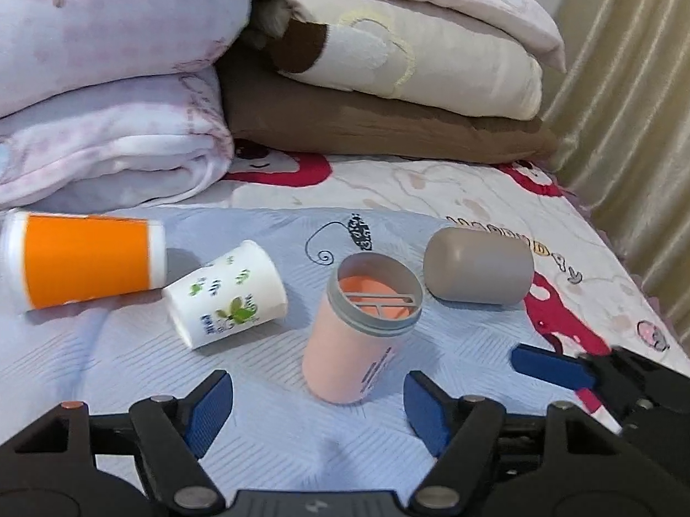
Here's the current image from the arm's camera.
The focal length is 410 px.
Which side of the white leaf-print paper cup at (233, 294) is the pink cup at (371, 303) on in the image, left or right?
Right.

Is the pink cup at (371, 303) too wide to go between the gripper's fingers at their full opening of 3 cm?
Yes.

